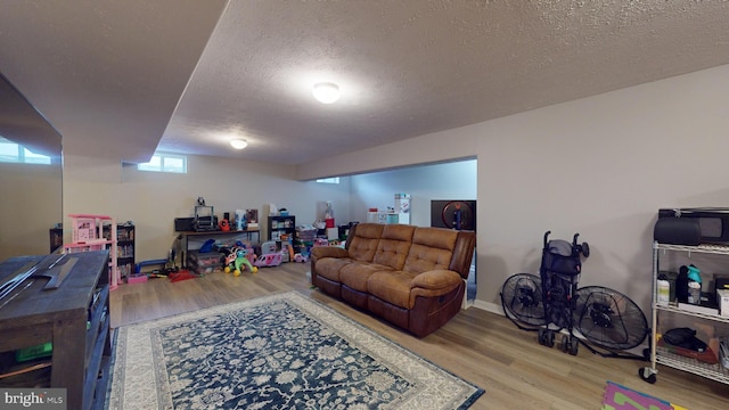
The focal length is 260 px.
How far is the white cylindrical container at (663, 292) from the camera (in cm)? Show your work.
Edge pixels: (663, 279), (663, 305)
Physical size ≈ 18.6 cm
Size in the image = 305 − 279 = 26 px
Depth = focal length × physical size ÷ size in the image = 260 × 18.6 ÷ 26 = 186.0 cm
